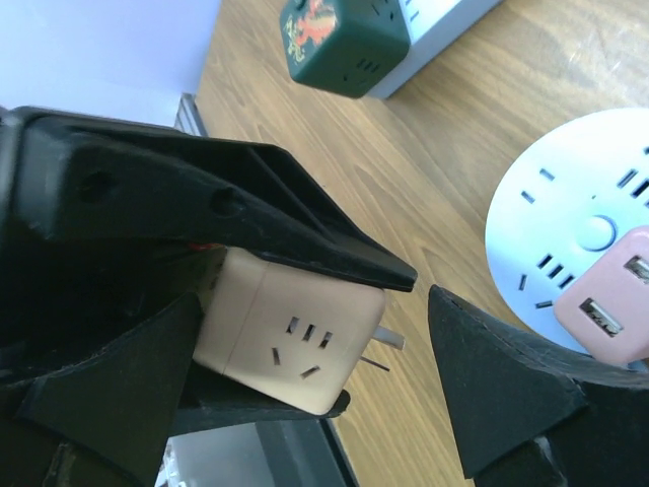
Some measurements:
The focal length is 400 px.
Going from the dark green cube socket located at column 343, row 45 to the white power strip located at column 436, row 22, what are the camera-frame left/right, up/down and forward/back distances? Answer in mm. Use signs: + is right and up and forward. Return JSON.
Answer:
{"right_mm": 55, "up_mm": 17, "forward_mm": 6}
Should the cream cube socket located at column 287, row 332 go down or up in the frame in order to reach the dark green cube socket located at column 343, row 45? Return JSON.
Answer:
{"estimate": "up"}
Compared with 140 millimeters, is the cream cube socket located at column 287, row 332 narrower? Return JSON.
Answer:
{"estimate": true}
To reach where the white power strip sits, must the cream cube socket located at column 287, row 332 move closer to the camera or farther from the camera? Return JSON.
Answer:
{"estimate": "farther"}
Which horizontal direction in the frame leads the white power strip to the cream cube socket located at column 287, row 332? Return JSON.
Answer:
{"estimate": "left"}
